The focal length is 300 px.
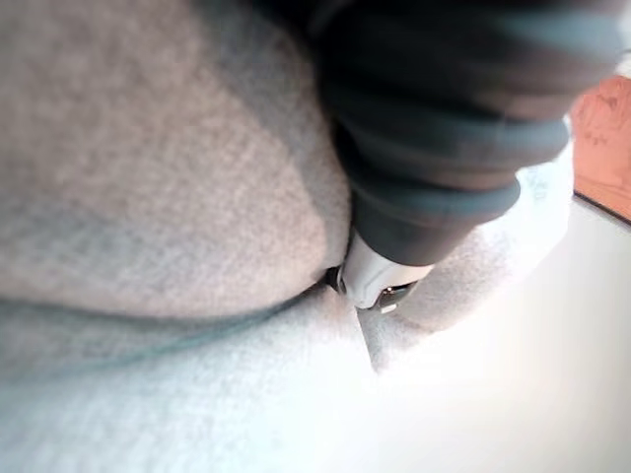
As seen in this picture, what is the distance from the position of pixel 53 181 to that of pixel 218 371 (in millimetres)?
53

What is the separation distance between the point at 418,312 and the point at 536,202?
58 millimetres

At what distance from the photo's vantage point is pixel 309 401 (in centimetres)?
9.8

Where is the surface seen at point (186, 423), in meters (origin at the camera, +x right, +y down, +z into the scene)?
(-0.031, 0.040, 0.067)

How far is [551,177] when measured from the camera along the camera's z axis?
0.093 meters

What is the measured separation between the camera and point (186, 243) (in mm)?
62

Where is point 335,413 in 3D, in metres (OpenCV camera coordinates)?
(0.004, 0.060, 0.105)

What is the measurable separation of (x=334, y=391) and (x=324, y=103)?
0.306ft

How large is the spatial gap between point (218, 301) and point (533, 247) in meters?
0.101

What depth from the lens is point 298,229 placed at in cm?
7.6

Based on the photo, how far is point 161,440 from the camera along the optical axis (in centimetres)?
6.2

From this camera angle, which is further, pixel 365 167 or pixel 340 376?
pixel 340 376

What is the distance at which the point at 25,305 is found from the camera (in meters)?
0.053

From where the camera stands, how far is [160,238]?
0.192ft

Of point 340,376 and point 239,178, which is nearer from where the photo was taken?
point 239,178

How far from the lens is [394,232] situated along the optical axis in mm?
75

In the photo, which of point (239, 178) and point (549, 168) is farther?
point (549, 168)

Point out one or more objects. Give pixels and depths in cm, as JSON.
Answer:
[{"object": "grey cloth", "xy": [147, 197], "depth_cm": 5.5}]
